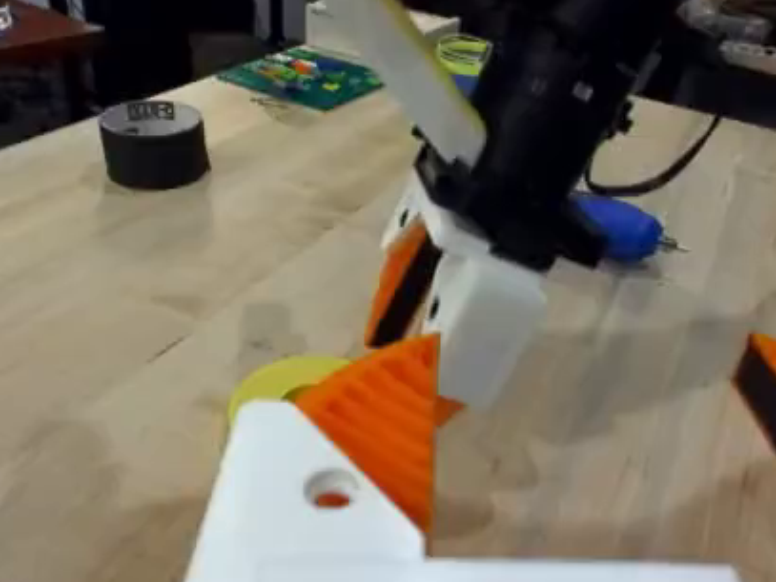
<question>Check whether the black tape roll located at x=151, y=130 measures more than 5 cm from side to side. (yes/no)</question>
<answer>Yes</answer>
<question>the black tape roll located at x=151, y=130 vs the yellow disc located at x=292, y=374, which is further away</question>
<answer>The black tape roll</answer>
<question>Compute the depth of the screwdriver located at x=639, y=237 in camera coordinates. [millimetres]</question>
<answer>Approximately 536 mm</answer>
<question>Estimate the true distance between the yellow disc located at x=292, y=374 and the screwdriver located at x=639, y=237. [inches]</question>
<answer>Approximately 11.7 in</answer>
